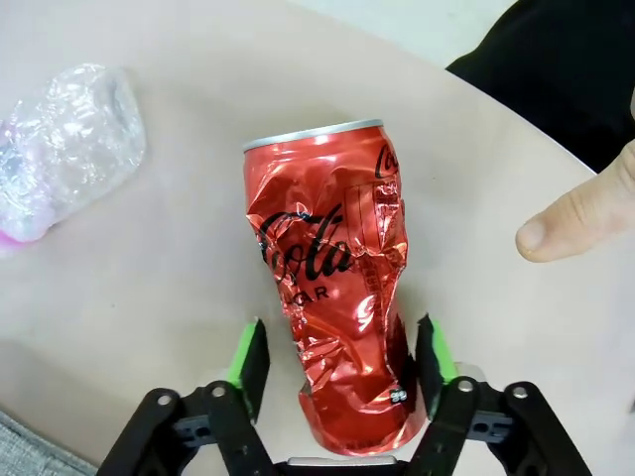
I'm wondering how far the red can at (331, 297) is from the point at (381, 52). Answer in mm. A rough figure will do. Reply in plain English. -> Best guess: 108 millimeters.
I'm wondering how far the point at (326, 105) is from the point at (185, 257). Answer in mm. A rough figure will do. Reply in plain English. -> Best guess: 89 millimeters.
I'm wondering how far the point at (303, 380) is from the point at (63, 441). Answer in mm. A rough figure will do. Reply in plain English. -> Best guess: 166 millimeters.
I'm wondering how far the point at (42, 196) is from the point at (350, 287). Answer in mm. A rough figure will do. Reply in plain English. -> Best guess: 140 millimeters.
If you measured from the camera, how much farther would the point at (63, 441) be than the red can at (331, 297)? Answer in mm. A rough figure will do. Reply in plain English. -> Roughly 48 millimeters.
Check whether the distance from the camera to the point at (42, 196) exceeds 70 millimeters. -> yes
